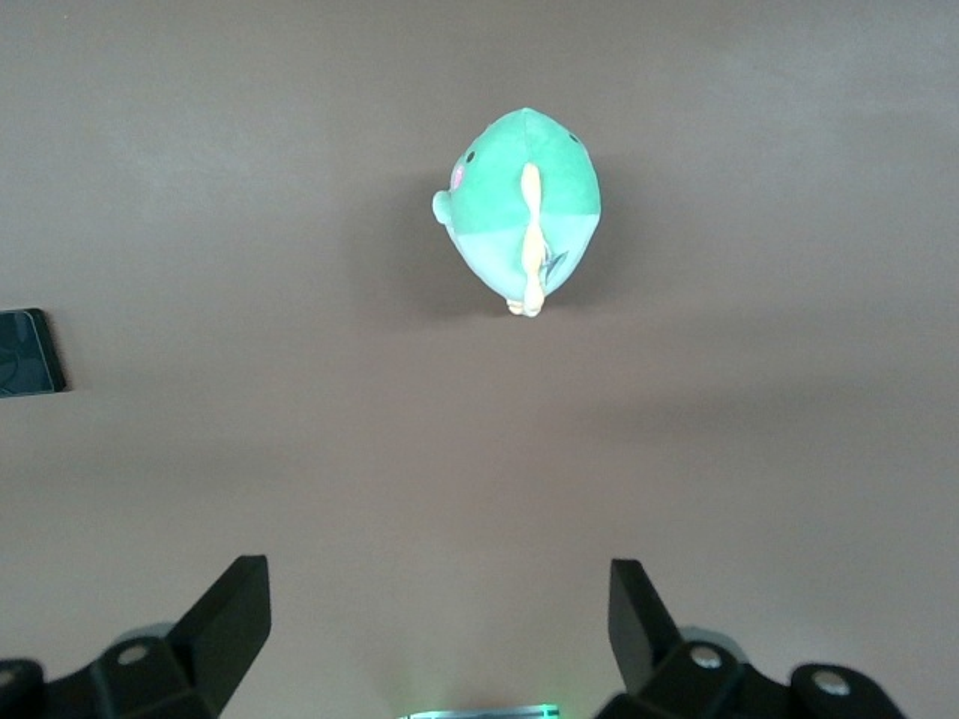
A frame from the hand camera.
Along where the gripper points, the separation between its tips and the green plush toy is 21.9cm.
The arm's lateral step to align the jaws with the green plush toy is 3.5cm to the right.
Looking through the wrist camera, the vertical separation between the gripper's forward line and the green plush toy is 13.1cm up.
